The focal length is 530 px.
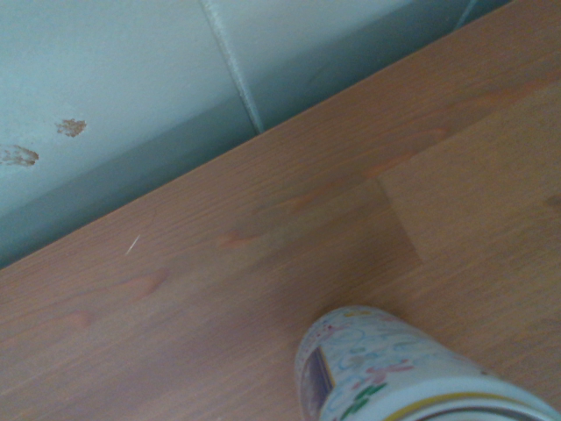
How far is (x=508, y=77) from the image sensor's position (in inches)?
10.04

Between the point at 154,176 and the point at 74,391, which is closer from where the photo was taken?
the point at 74,391

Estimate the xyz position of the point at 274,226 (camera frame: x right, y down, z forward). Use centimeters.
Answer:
(-0.3, 1.0, 25.1)

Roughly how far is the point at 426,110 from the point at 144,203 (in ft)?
0.47

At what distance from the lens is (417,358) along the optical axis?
5.58 inches

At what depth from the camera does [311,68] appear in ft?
0.94

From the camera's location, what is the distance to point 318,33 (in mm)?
251

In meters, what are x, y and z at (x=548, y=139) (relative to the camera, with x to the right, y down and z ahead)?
(0.125, -0.031, 0.252)

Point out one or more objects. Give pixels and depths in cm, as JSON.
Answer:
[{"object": "can", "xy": [413, 373], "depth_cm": 13.2}]

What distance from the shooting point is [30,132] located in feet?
0.69

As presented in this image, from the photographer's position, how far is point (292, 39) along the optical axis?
0.24 m

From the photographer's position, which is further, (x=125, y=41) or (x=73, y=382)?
(x=73, y=382)

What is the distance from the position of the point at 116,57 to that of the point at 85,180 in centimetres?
10.3

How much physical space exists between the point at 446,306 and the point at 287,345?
75 millimetres

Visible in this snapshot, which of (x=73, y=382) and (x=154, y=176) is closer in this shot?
(x=73, y=382)

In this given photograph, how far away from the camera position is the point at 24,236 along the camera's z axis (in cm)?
30.7

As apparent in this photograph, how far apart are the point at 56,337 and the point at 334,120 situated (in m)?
0.17

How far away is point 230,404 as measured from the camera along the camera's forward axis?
0.801 ft
